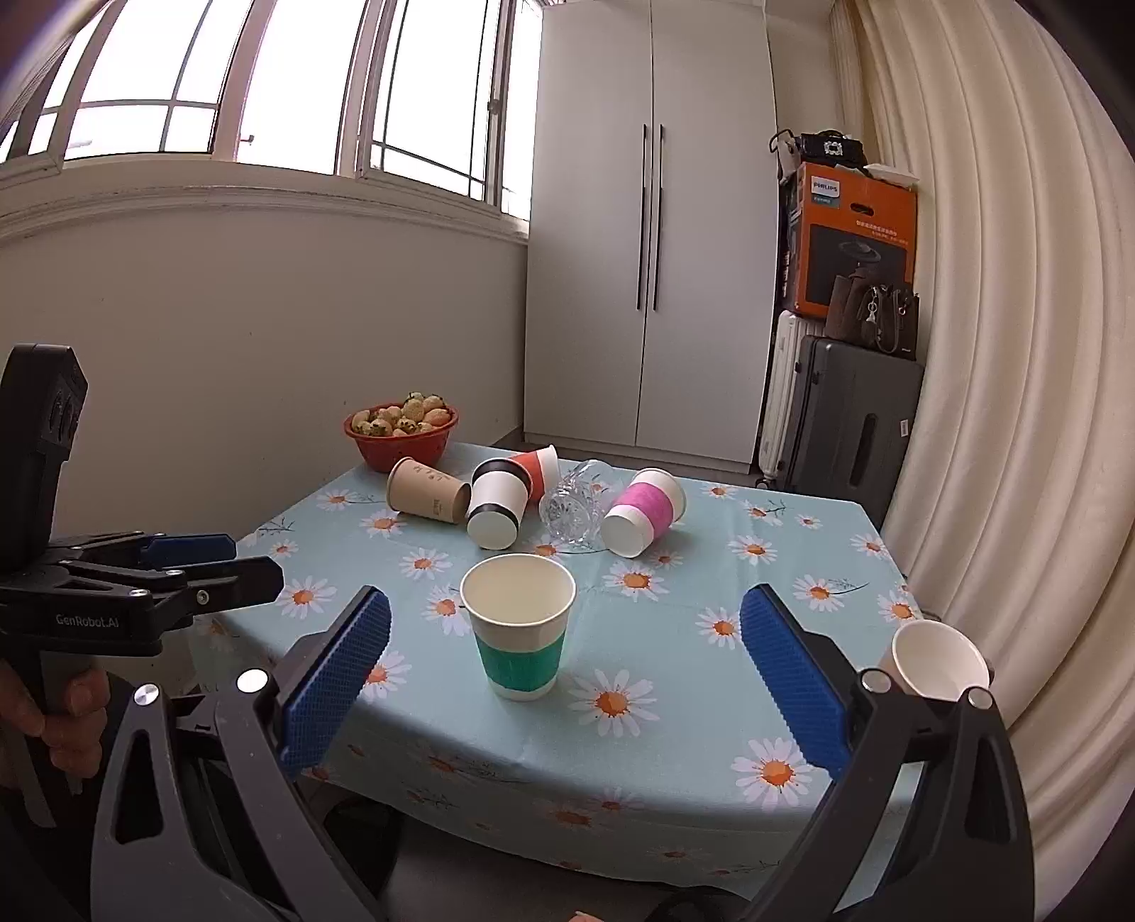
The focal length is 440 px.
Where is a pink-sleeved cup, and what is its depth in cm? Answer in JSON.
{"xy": [652, 503], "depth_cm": 46.2}
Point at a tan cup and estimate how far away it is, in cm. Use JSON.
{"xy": [423, 491], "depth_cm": 49.3}
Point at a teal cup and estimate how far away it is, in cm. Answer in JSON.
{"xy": [518, 600], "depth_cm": 29.6}
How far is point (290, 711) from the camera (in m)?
0.061
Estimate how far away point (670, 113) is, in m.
1.247
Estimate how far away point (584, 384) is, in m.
1.811
